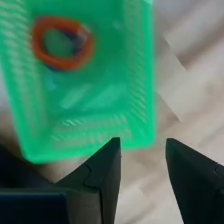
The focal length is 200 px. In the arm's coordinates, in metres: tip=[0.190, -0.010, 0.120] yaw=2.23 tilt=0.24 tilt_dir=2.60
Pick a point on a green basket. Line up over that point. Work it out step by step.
Green basket: at (79, 81)
Spot straight below the gripper: (110, 103)
Gap right in the picture ~ -0.031 m
Gap up in the picture ~ 0.025 m
Picture right, in the arm's axes = (cos(yaw), sin(yaw)) = (cos(2.23), sin(2.23)) = (-0.612, 0.790)
Picture up, in the arm's axes = (-sin(yaw), cos(yaw)) = (-0.790, -0.612)
Move = gap right * picture right + gap up * picture up = -0.031 * (-0.612, 0.790) + 0.025 * (-0.790, -0.612) = (-0.001, -0.040) m
Target = tip + move = (0.190, -0.010) + (-0.001, -0.040) = (0.189, -0.050) m
Distance to move = sqrt((-0.001)**2 + (-0.040)**2) = 0.040 m
Lined up before moving (within 0.02 m)? 0.040 >= 0.02, so no
